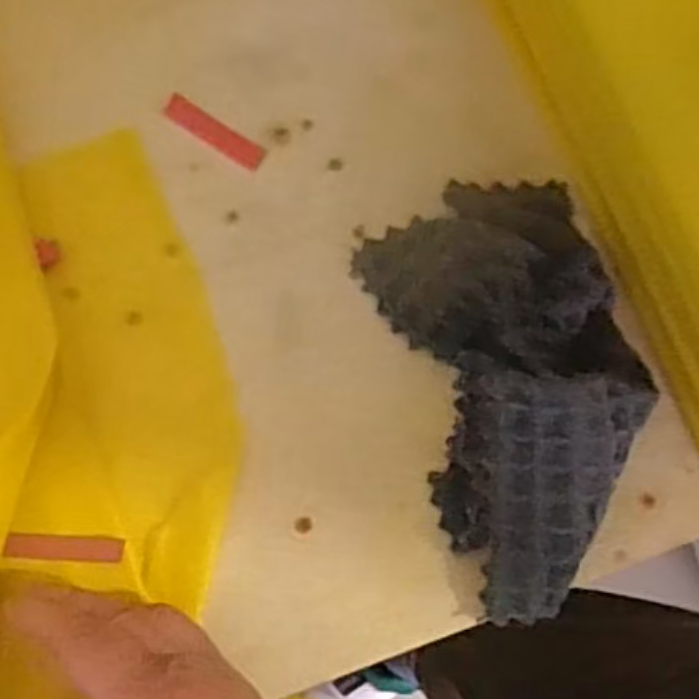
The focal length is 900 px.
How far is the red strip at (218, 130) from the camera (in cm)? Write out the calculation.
Opposite edges: (166, 102), (262, 164)
Actual size ≈ 4.7 cm
Size in the image = √((262 - 166)² + (164 - 102)²) = 114 px
Depth = focal length × actual size / size in the image = 900 × 4.7 / 114 = 37.1 cm
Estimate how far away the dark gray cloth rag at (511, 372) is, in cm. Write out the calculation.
Opposite edges: (447, 185), (580, 569)
Actual size ≈ 15.4 cm
Size in the image = √((580 - 447)² + (569 - 185)²) = 406 px
Depth = focal length × actual size / size in the image = 900 × 15.4 / 406 = 34.1 cm
